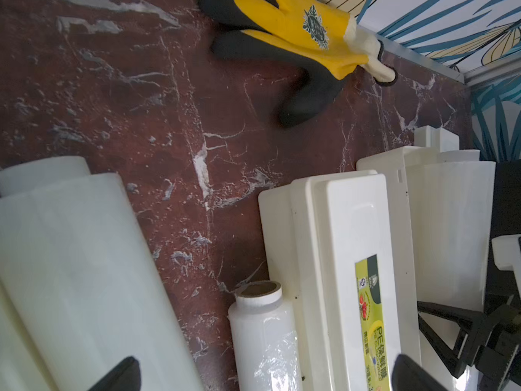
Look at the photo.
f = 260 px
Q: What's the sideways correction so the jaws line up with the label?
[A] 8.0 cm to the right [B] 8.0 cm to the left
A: A
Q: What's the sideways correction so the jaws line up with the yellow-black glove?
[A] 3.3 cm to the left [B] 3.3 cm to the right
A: B
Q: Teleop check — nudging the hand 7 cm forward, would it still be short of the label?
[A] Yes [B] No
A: A
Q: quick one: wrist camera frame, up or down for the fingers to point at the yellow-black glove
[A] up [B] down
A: A
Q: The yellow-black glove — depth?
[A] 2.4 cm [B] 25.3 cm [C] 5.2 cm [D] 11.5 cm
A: B
